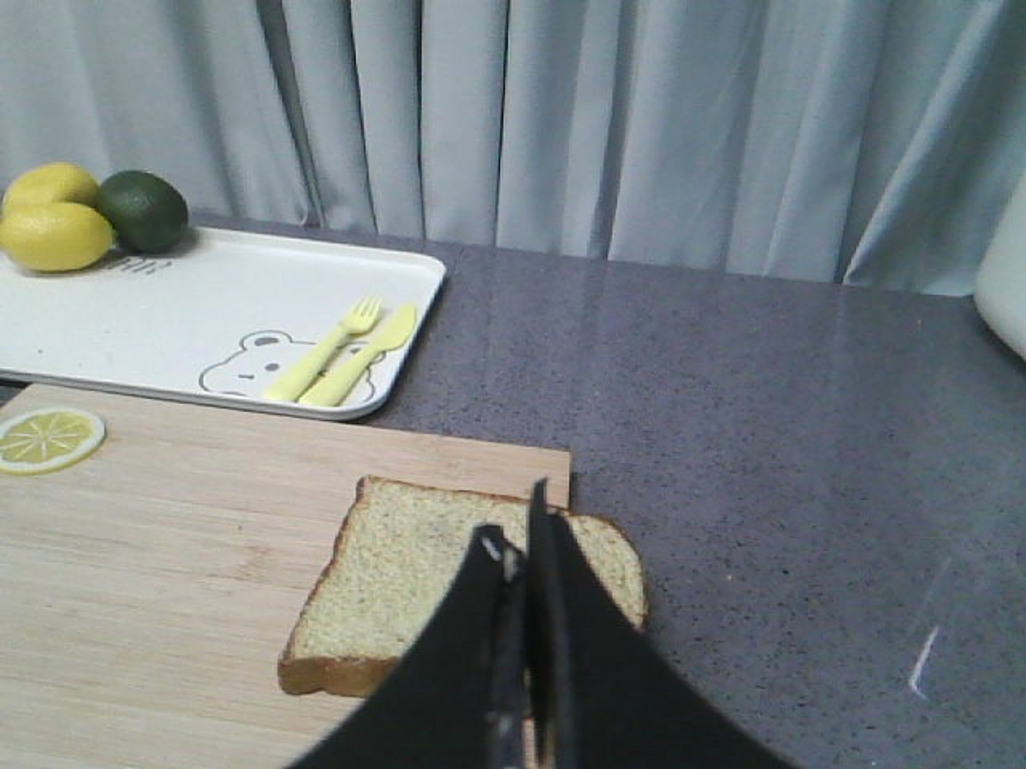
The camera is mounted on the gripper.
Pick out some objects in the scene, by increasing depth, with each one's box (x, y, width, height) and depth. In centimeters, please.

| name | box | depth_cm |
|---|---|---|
| wooden cutting board | [0, 384, 571, 385] | 35.6 |
| bread slice | [277, 476, 371, 221] | 36.5 |
| lemon slice | [0, 407, 106, 67] | 43.1 |
| white tray | [0, 227, 446, 194] | 60.6 |
| yellow knife | [298, 303, 120, 104] | 60.7 |
| yellow fork | [263, 296, 120, 106] | 61.9 |
| yellow lemon | [0, 202, 114, 70] | 62.7 |
| yellow lemon | [2, 162, 97, 53] | 67.0 |

